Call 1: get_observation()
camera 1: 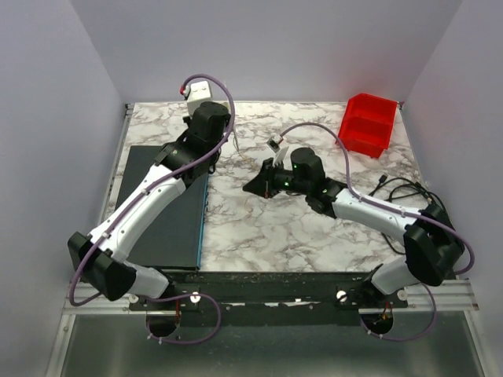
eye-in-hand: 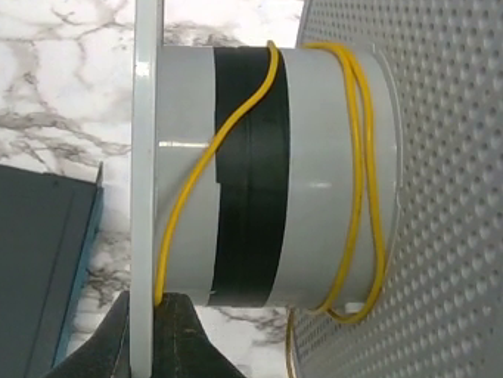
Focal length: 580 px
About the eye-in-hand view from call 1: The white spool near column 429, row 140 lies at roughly 14 cm from the camera.
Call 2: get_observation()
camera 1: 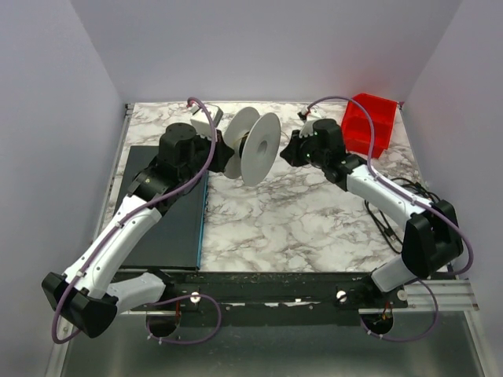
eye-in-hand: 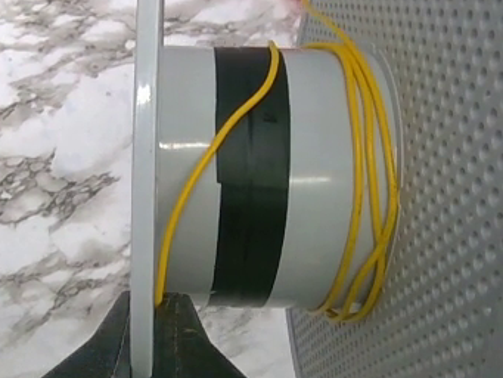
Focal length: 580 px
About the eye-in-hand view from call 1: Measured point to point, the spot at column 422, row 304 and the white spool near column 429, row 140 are 4 cm apart.
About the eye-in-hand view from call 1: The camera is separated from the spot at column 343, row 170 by 15 cm.
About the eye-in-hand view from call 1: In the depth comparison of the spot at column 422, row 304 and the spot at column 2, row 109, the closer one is the spot at column 422, row 304.
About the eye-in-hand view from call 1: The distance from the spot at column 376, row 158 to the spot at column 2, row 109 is 41 cm.
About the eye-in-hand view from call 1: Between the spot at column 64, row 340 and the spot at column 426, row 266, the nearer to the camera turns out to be the spot at column 426, row 266.
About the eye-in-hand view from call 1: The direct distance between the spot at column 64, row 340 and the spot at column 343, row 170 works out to 30 cm.
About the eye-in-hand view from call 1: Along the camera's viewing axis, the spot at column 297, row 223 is 15 cm out.
